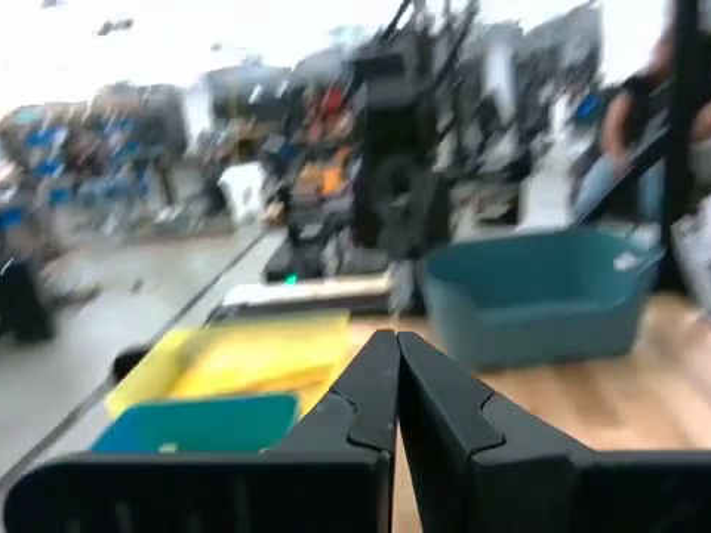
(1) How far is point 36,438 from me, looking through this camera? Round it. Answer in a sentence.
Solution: Looking through the camera, point 36,438 is about 84 inches away.
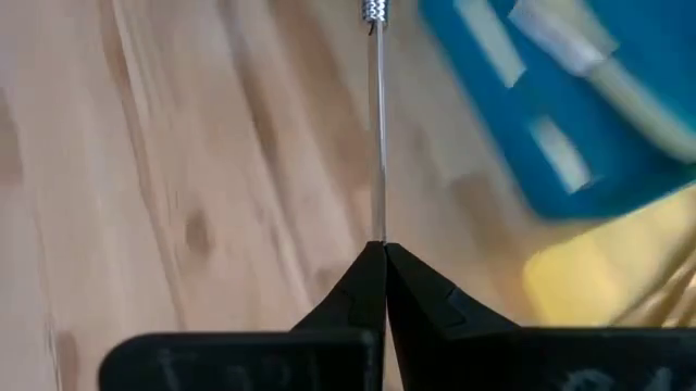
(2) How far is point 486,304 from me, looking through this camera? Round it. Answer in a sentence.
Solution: Looking through the camera, point 486,304 is about 10 inches away.
